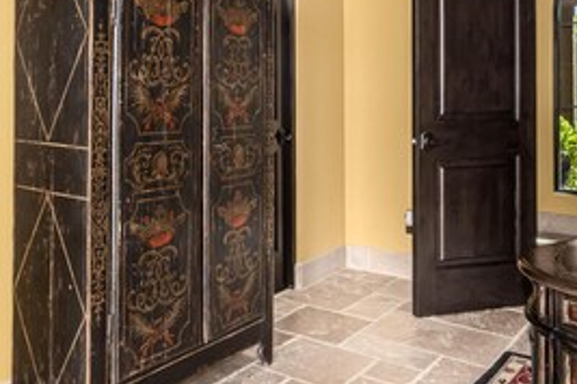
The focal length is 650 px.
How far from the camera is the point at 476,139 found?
13.1 feet

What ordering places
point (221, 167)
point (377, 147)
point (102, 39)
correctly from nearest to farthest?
point (102, 39) < point (221, 167) < point (377, 147)

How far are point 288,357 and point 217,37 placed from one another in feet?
5.22

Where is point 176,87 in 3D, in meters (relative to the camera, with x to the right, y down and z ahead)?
(-0.44, -0.41, 2.47)

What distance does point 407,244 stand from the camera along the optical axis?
459 centimetres

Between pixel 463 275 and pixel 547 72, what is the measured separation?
4.14 meters

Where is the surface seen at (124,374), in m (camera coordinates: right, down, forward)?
(-0.60, 0.64, 2.42)

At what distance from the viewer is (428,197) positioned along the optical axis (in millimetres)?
3898

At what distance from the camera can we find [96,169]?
2.16m

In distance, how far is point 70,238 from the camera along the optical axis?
2244 mm

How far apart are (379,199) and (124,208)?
2.62 metres

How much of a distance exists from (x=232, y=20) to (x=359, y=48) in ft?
6.65

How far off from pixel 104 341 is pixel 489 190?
2581 millimetres

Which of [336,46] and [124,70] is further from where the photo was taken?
[336,46]

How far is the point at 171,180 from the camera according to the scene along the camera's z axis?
2510 mm

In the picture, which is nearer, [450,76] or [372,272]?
[450,76]

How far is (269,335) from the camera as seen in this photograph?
3.18 m

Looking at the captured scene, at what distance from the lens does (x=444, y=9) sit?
3.79 m

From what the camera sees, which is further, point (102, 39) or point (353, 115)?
point (353, 115)

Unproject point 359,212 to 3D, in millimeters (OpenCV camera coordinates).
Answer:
(474, 116, 4726)

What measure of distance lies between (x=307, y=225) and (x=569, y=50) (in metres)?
4.58

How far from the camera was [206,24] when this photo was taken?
2562mm

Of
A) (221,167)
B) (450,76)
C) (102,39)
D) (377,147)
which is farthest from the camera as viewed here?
(377,147)
